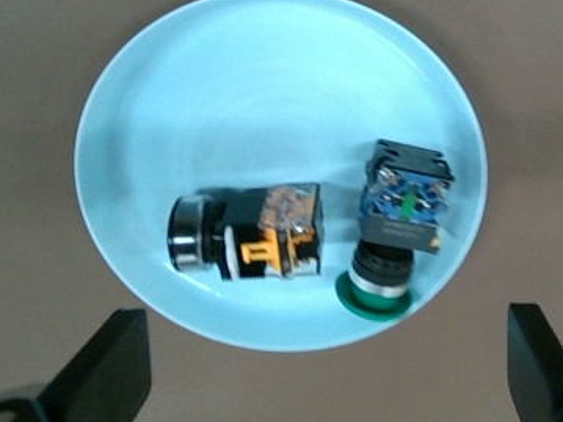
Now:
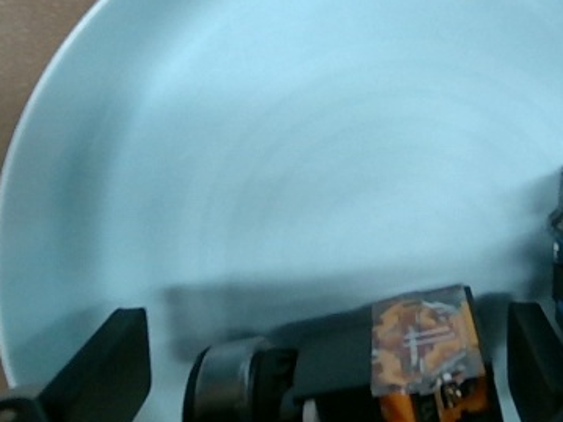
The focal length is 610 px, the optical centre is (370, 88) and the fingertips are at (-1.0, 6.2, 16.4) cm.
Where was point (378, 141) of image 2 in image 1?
[284, 109]
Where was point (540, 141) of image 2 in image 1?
[369, 125]
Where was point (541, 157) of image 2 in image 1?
[369, 133]
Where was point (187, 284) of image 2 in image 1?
[172, 165]
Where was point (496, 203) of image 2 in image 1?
[340, 150]
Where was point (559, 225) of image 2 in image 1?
[367, 168]
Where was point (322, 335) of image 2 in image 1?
[240, 198]
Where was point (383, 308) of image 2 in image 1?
[273, 189]
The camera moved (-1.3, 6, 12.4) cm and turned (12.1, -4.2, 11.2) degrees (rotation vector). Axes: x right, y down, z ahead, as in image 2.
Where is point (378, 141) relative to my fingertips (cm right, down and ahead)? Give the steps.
Match in image 1: (284, 109)
Lens distortion: small
Without the rotation = (284, 109) rotated by (-12.1, 4.2, -11.2) degrees = (346, 252)
Shift in y = 252 - 141 = 111 px
Pixels from centre = 252 - 88 = 164 px
Depth = (focal length * move down - pixels from centre * move ahead) / shift = (610 * 6 - 164 * 12.4) / 111 = (3660 - 2033.6) / 111 = 1626.4 / 111 = 14.7 cm
Right of the camera = (x - centre x) * depth / focal length = (378 - 370) * 14.7 / 610 = 0.2 cm
Down from the camera = (y - centre y) * depth / focal length = (141 - 88) * 14.7 / 610 = 1.3 cm
Offset = (right, down, depth) - fingertips = (0.2, 1.3, 14.7) - (-1.0, 6.2, 16.4) = (1.2, -4.9, -1.7) cm
If I closed now, would that point be between the fingertips? no
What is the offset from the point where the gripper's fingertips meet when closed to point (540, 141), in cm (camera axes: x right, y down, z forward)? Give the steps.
Match in image 1: (369, 125)
Lens distortion: small
Without the rotation = (369, 125) rotated by (-12.1, 4.2, -11.2) degrees = (435, 252)
Shift in y = 252 - 141 = 111 px
Pixels from centre = 252 - 88 = 164 px
Depth = (focal length * move down - pixels from centre * move ahead) / shift = (610 * 6 - 164 * 12.4) / 111 = (3660 - 2033.6) / 111 = 1626.4 / 111 = 14.7 cm
Right of the camera = (x - centre x) * depth / focal length = (540 - 370) * 14.7 / 610 = 4.1 cm
Down from the camera = (y - centre y) * depth / focal length = (141 - 88) * 14.7 / 610 = 1.3 cm
Offset = (right, down, depth) - fingertips = (4.1, 1.3, 14.7) - (-1.0, 6.2, 16.4) = (5.1, -4.9, -1.7) cm
If I closed now, would that point be between the fingertips? no
